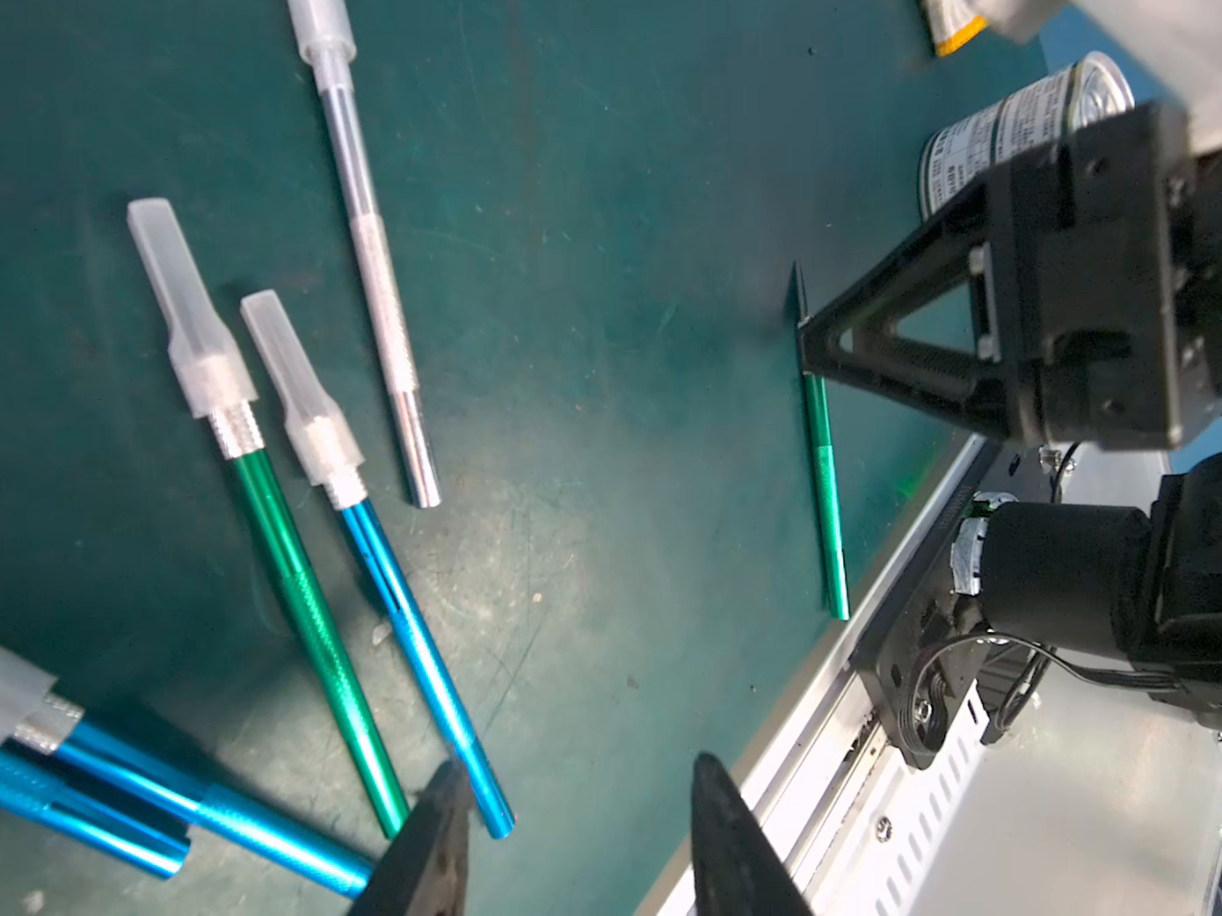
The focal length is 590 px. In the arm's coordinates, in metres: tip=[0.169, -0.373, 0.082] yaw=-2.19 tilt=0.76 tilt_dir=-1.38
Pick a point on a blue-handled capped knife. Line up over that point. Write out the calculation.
Blue-handled capped knife: pixel (411, 645)
Spot straight below the gripper: (442, 648)
Gap right in the picture ≈ -0.008 m
Gap up in the picture ≈ 0.002 m
Picture right, in the arm's axes = (cos(yaw), sin(yaw)) = (cos(-2.19), sin(-2.19)) = (-0.580, -0.814)
Picture up, in the arm's axes = (-sin(yaw), cos(yaw)) = (0.814, -0.580)
Move = gap right × picture right + gap up × picture up = -0.008 × (-0.580, -0.814) + 0.002 × (0.814, -0.580) = (0.006, 0.005) m
New position = tip + move = (0.169, -0.373) + (0.006, 0.005) = (0.175, -0.368) m
Distance to move = √(0.006² + 0.005²) = 0.008 m
Lined up before the move (within 0.02 m)? 0.008 < 0.02, so yes
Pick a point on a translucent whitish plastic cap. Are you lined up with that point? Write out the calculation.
Translucent whitish plastic cap: pixel (192, 320)
Spot straight below the gripper: (442, 648)
Gap right in the picture ≈ -0.055 m
Gap up in the picture ≈ 0.072 m
Picture right, in the arm's axes = (cos(yaw), sin(yaw)) = (cos(-2.19), sin(-2.19)) = (-0.580, -0.814)
Picture up, in the arm's axes = (-sin(yaw), cos(yaw)) = (0.814, -0.580)
Move = gap right × picture right + gap up × picture up = -0.055 × (-0.580, -0.814) + 0.072 × (0.814, -0.580) = (0.091, 0.003) m
New position = tip + move = (0.169, -0.373) + (0.091, 0.003) = (0.260, -0.370) m
Distance to move = √(0.091² + 0.003²) = 0.091 m
Lined up (within 0.02 m)? 0.091 ≥ 0.02, so no
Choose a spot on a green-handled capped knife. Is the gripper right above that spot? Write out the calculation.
Green-handled capped knife: pixel (293, 584)
Spot straight below the gripper: (442, 648)
Gap right in the picture ≈ -0.034 m
Gap up in the picture ≈ 0.019 m
Picture right, in the arm's axes = (cos(yaw), sin(yaw)) = (cos(-2.19), sin(-2.19)) = (-0.580, -0.814)
Picture up, in the arm's axes = (-sin(yaw), cos(yaw)) = (0.814, -0.580)
Move = gap right × picture right + gap up × picture up = -0.034 × (-0.580, -0.814) + 0.019 × (0.814, -0.580) = (0.035, 0.017) m
New position = tip + move = (0.169, -0.373) + (0.035, 0.017) = (0.204, -0.356) m
Distance to move = √(0.035² + 0.017²) = 0.039 m
Lined up (within 0.02 m)? 0.039 ≥ 0.02, so no
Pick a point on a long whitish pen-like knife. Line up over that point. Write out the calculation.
Long whitish pen-like knife: pixel (354, 179)
Spot straight below the gripper: (442, 648)
Gap right in the picture ≈ -0.024 m
Gap up in the picture ≈ 0.106 m
Picture right, in the arm's axes = (cos(yaw), sin(yaw)) = (cos(-2.19), sin(-2.19)) = (-0.580, -0.814)
Picture up, in the arm's axes = (-sin(yaw), cos(yaw)) = (0.814, -0.580)
Move = gap right × picture right + gap up × picture up = -0.024 × (-0.580, -0.814) + 0.106 × (0.814, -0.580) = (0.100, -0.042) m
New position = tip + move = (0.169, -0.373) + (0.100, -0.042) = (0.269, -0.415) m
Distance to move = √(0.100² + (-0.042)²) = 0.108 m
Lined up before the move (within 0.02 m)? 0.108 ≥ 0.02, so no
